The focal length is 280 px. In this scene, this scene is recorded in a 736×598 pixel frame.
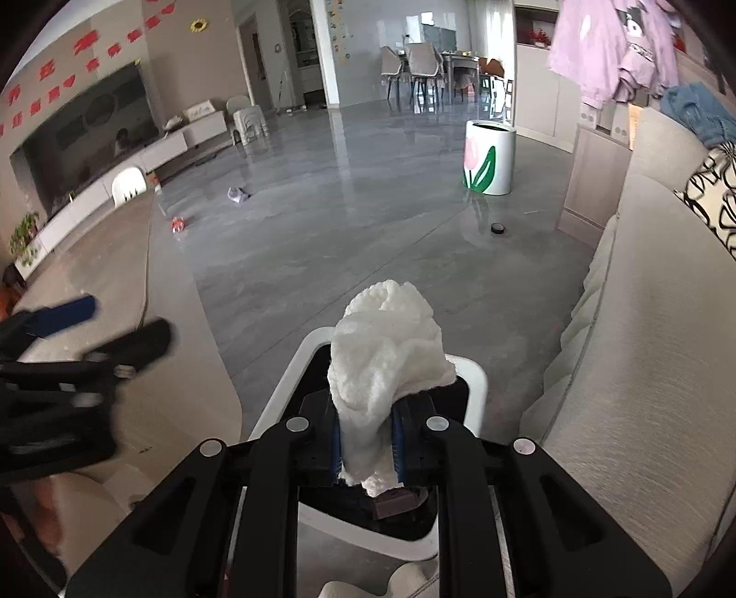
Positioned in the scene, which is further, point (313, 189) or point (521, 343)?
point (313, 189)

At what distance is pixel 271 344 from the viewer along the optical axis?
67.3cm

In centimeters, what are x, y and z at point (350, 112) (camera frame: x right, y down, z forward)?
(-21.9, -234.1, 289.3)

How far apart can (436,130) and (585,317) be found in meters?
2.08

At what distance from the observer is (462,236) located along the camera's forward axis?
0.89 m

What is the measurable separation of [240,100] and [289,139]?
0.96 m

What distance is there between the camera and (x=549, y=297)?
26.18 inches

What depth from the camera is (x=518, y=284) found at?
0.71 meters

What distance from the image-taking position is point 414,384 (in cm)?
8.9

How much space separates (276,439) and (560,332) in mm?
721

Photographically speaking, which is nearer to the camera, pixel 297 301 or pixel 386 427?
pixel 386 427

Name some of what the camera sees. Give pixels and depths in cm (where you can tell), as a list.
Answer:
- white trash bin (281, 391): 27.4 cm
- beige sofa (644, 345)
- tulip-painted bin (489, 158): 96.3 cm
- crumpled white tissue (387, 364): 8.6 cm

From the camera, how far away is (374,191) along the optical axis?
1190 mm

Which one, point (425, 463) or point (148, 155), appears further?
point (148, 155)

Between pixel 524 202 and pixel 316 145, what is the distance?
1.58m

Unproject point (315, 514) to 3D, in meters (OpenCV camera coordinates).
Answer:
(-0.046, 0.183, 0.192)

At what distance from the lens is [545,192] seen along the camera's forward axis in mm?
1092

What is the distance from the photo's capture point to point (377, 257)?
0.85 m
